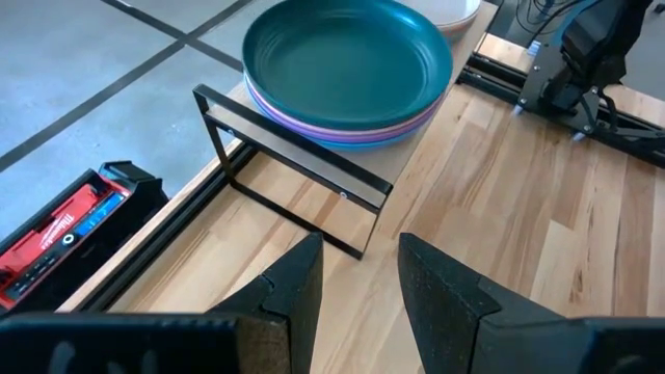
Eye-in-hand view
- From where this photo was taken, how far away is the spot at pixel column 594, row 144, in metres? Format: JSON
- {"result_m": 0.563}
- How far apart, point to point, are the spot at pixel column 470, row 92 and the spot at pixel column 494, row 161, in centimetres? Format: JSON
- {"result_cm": 15.5}
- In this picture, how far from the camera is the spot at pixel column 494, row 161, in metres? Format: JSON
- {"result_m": 0.524}
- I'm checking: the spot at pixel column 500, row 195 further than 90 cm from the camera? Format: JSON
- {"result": false}
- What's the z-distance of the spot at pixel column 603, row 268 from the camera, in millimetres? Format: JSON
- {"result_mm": 440}
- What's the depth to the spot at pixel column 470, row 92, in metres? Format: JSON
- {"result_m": 0.607}
